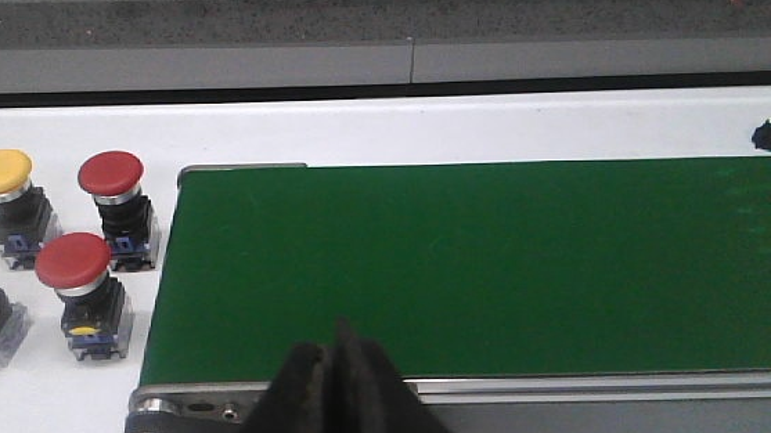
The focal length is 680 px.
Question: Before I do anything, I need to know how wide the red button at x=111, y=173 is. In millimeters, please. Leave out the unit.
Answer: 37

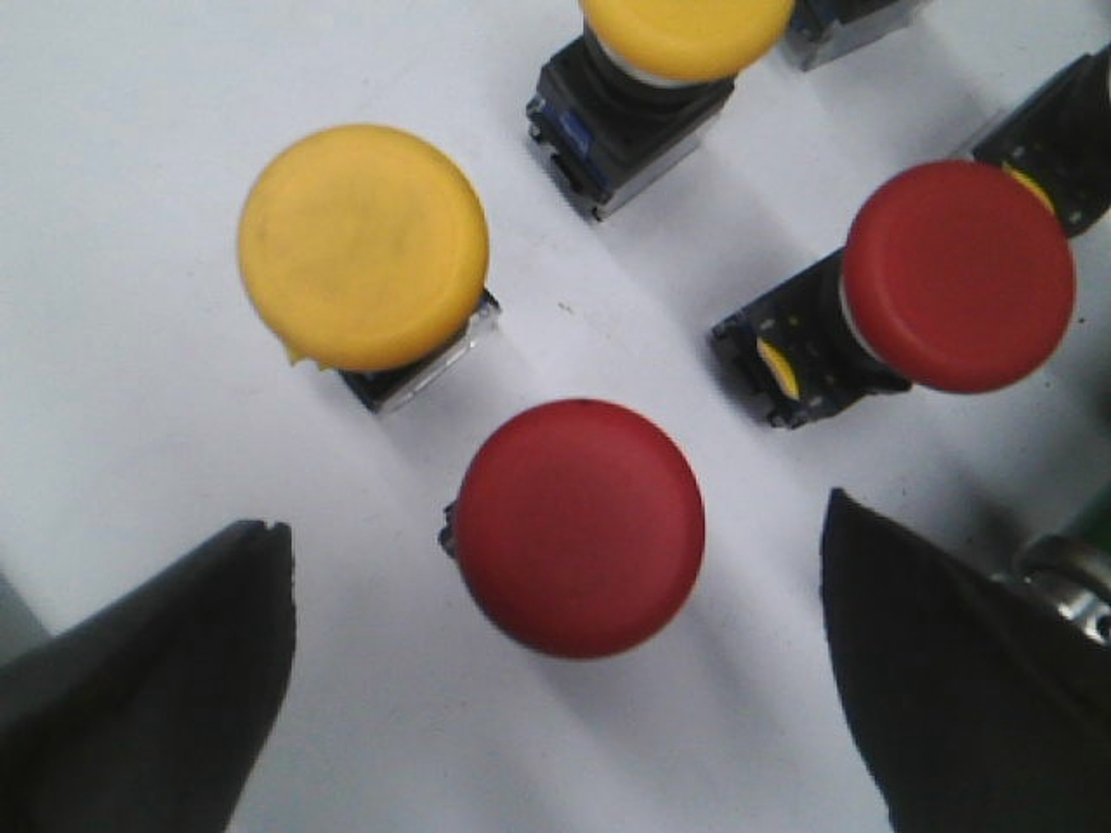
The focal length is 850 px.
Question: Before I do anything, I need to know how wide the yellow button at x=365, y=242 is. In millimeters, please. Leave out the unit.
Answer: 37

